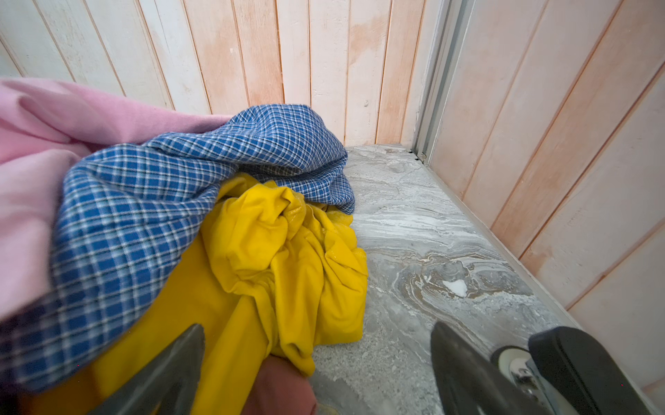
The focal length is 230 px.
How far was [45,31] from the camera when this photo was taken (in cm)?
35.7

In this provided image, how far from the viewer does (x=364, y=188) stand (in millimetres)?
350

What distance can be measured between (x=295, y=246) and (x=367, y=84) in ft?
1.149

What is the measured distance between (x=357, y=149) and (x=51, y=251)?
42.3 centimetres

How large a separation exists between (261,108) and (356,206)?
6.93 inches

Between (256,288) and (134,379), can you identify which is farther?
(256,288)

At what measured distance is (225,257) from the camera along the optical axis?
0.459 ft

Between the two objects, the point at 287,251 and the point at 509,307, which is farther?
the point at 509,307

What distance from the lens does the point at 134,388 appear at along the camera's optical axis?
6.2cm

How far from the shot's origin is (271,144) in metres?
0.159

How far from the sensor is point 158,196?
4.45 inches

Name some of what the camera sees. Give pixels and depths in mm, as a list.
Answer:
- yellow fabric (281, 251): 157 mm

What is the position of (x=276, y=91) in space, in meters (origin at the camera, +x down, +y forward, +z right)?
(-0.186, 0.418, -0.076)

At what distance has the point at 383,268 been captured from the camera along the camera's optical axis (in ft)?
0.783

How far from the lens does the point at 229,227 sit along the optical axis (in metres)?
0.143

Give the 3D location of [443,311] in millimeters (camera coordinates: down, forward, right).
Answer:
(89, 202, 109)

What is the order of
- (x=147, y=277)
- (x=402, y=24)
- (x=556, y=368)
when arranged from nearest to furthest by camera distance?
(x=147, y=277) < (x=556, y=368) < (x=402, y=24)

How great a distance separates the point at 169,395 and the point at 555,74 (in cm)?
38.1
